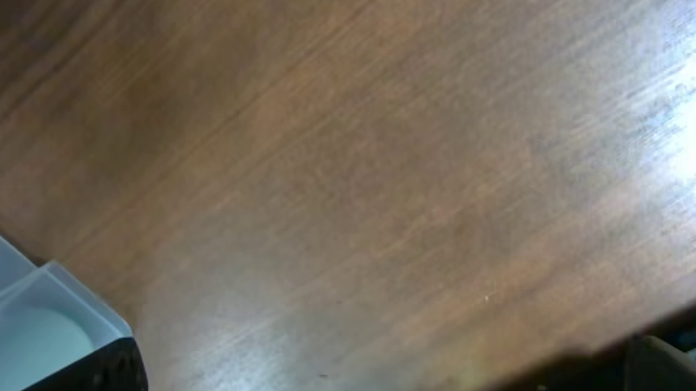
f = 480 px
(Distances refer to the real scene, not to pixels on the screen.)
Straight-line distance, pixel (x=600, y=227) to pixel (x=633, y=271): 3.5 cm.
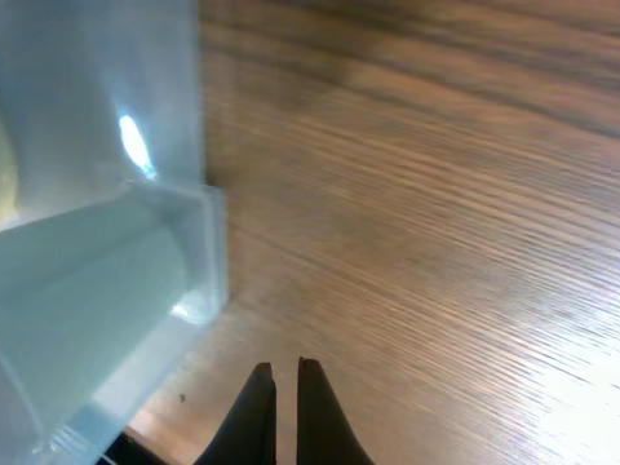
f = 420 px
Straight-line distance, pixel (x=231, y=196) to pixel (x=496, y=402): 12.6 cm.
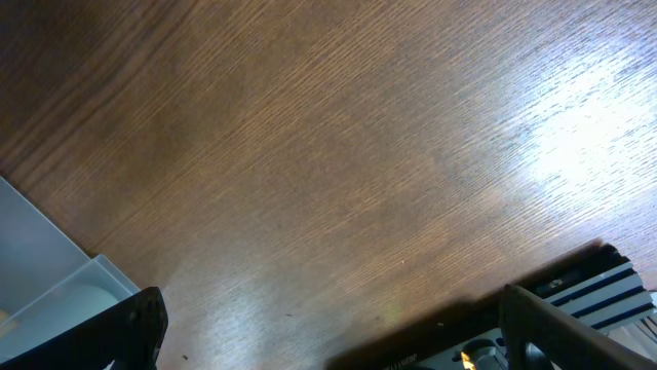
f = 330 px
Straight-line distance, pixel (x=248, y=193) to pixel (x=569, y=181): 23.8 cm.
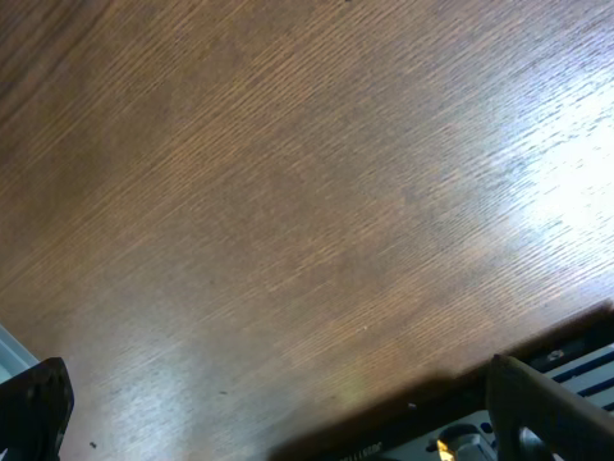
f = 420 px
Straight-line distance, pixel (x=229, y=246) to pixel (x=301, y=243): 4.5 cm.
